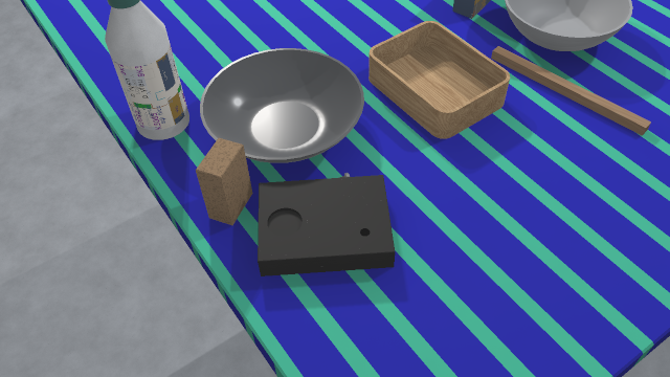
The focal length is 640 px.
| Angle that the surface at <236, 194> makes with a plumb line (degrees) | 0 |
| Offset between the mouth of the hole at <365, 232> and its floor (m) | 0.011 |
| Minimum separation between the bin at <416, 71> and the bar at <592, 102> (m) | 0.040 |
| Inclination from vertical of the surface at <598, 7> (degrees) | 40 |
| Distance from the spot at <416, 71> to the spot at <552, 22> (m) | 0.197 |
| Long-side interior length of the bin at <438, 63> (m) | 0.127 |
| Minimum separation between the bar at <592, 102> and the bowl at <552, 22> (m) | 0.025 |
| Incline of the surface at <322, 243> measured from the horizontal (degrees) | 0 |
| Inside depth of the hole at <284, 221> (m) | 0.004 |
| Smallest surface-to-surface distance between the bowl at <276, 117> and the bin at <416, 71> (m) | 0.033 |
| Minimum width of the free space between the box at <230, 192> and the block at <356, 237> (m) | 0.011 |
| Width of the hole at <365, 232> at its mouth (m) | 0.009 |
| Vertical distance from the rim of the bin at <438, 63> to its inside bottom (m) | 0.034 |
